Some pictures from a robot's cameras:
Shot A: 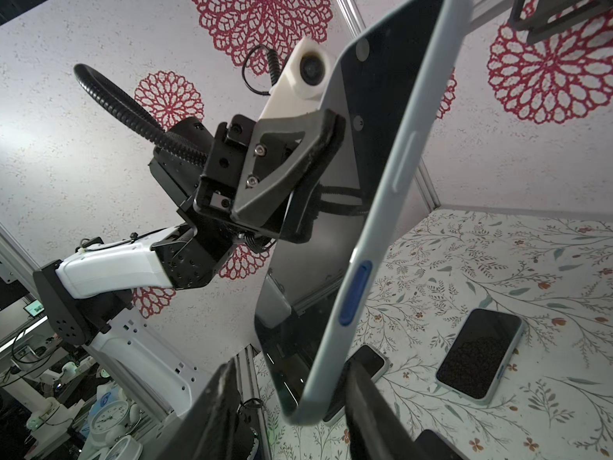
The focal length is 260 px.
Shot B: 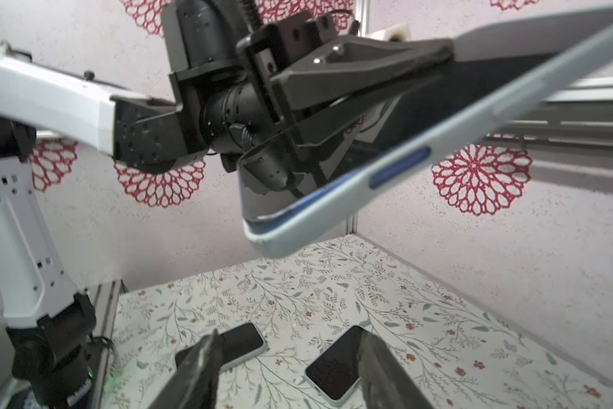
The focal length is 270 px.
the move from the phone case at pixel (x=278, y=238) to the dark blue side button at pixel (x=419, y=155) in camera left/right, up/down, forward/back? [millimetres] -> right by 43 mm, up by 23 mm, back by 0 mm
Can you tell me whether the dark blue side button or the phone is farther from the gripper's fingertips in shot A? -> the phone
